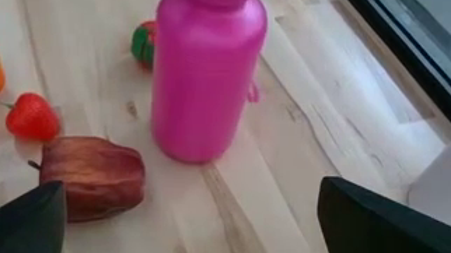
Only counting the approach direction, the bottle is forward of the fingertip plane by 17.5 cm.
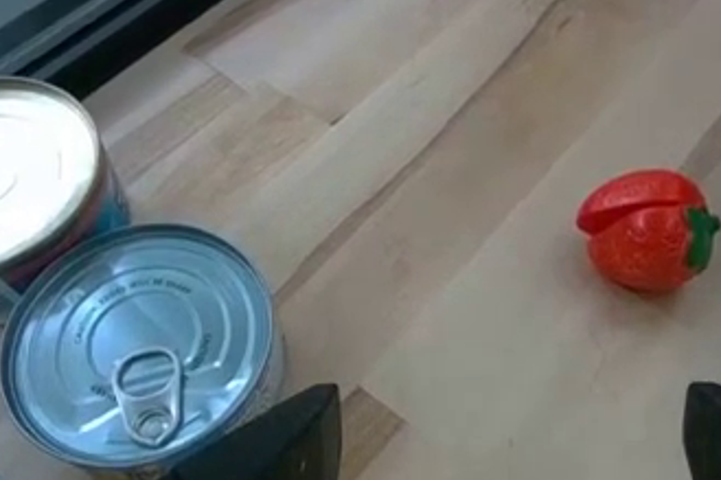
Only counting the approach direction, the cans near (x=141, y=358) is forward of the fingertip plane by 10.6 cm.
